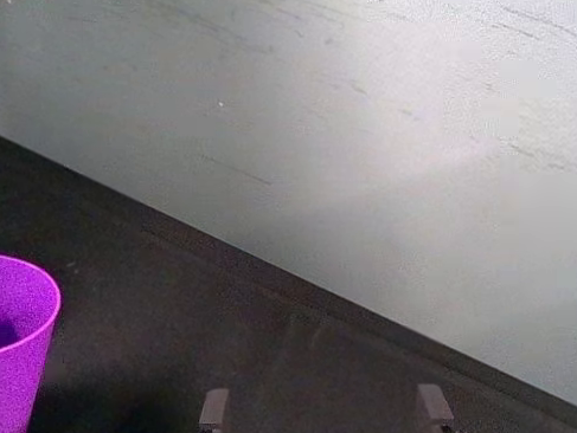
* **depth reading for the point at [465, 269]:** 682 millimetres
* **depth reading for the point at [460, 17]:** 583 millimetres
* **the point at [300, 309] distance to camera:** 390 millimetres
